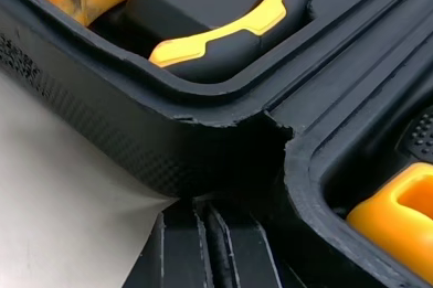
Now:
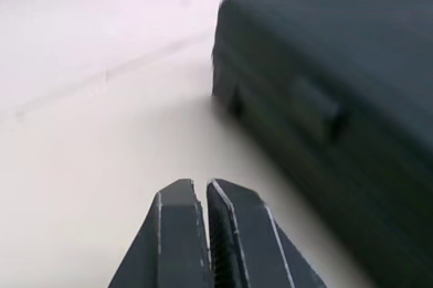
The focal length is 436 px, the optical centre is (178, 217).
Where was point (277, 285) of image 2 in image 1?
on the gripper
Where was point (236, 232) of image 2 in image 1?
on the gripper
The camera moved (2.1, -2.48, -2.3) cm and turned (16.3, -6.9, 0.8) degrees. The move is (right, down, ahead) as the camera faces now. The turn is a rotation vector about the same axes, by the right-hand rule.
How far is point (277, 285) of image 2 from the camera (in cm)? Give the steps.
In image 1: it moves with the camera, so can't triangulate
Estimated depth ≈ 6.2 cm
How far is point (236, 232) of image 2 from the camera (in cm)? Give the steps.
In image 1: it moves with the camera, so can't triangulate
Estimated depth ≈ 7.0 cm
